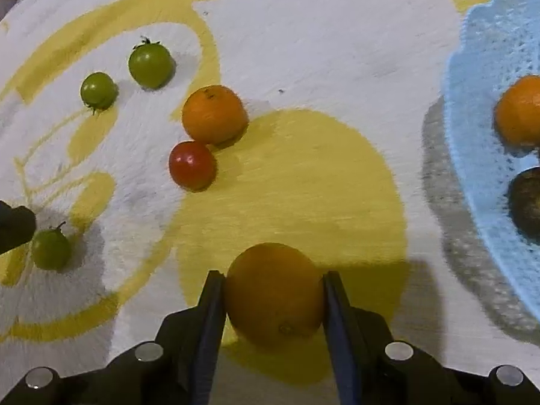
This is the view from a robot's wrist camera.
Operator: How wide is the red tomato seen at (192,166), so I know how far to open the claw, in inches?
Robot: 1.2 in
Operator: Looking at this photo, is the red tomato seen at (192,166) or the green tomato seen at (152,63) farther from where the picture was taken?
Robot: the green tomato
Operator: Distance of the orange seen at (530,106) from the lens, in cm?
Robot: 14.8 cm
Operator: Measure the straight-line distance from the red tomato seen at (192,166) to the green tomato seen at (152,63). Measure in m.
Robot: 0.099 m
